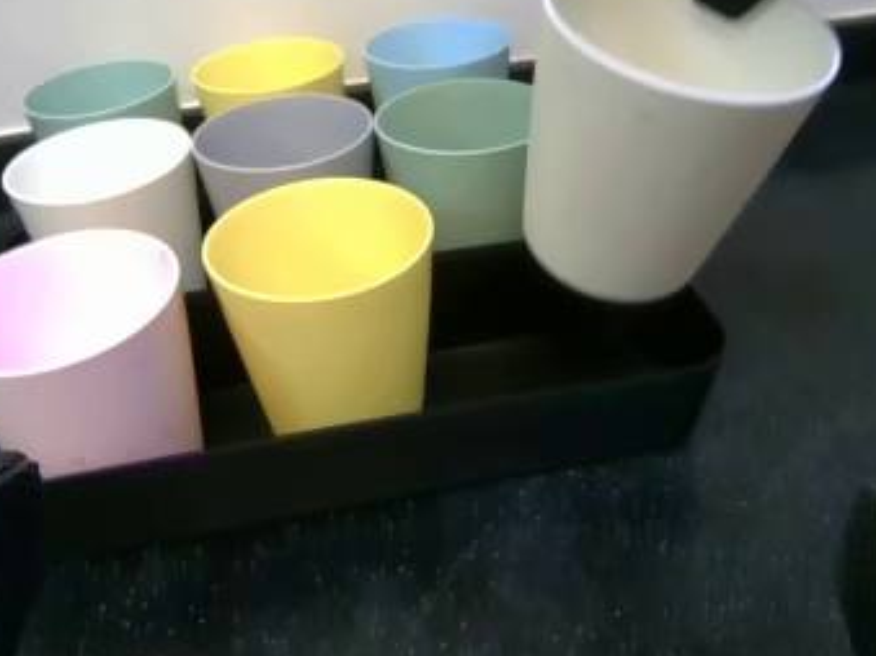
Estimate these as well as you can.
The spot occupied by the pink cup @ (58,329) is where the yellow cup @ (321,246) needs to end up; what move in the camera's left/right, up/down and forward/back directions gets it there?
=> left by 9.0 cm, then down by 2.9 cm, then back by 2.0 cm
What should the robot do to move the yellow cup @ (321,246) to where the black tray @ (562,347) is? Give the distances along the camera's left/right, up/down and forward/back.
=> right by 9.8 cm, then down by 4.2 cm, then forward by 4.6 cm
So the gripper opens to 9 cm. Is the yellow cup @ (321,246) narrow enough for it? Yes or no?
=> yes
